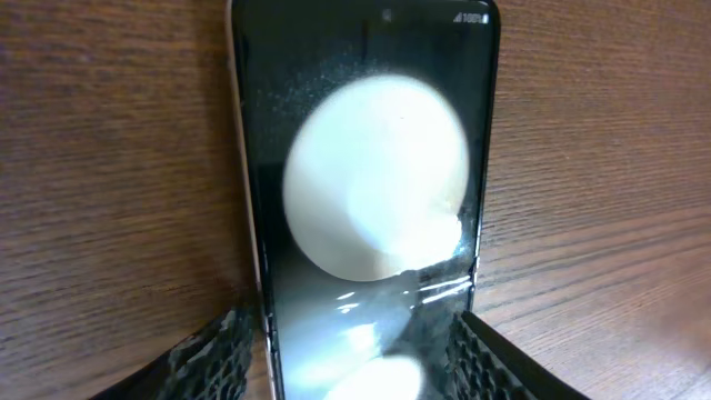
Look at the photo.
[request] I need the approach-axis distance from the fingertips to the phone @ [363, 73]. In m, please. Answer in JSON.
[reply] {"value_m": 0.015}
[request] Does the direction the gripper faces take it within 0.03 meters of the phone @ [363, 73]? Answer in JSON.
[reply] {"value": false}
